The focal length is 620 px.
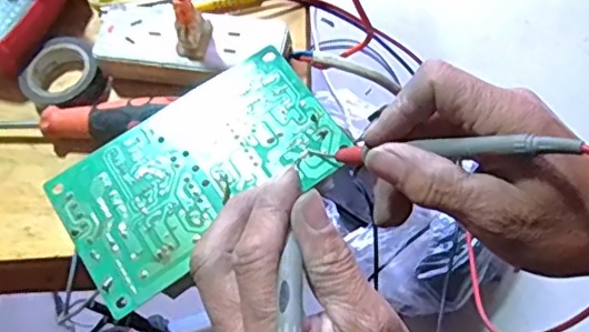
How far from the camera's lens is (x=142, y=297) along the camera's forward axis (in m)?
0.325

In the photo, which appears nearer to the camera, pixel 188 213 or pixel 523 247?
pixel 523 247

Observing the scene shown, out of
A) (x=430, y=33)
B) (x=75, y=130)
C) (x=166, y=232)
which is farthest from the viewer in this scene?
(x=430, y=33)

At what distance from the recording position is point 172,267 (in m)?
0.327

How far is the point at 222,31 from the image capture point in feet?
1.271

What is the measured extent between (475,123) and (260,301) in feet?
0.402

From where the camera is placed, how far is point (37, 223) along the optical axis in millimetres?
383

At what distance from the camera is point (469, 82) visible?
0.278 metres

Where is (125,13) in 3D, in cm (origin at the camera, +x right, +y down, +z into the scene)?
(-10.7, -9.7, 40.0)

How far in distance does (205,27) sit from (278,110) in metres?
0.079

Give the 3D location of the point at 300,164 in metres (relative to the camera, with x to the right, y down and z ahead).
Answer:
(0.004, -0.001, 0.340)

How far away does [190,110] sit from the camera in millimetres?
359

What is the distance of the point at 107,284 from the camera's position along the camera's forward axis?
12.91 inches

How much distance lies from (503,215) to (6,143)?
0.304 m

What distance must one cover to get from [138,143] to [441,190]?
17.3 cm

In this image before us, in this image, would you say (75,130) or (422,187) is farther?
(75,130)

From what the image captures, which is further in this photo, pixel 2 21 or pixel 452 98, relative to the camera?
pixel 2 21

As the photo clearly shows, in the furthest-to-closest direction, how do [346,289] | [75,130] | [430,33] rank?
[430,33] → [75,130] → [346,289]

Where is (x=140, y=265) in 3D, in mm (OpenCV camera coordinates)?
(-77, 50, 330)

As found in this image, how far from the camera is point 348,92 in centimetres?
94.3

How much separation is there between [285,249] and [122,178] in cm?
12.0

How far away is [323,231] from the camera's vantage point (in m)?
0.275

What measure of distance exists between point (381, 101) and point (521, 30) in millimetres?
272
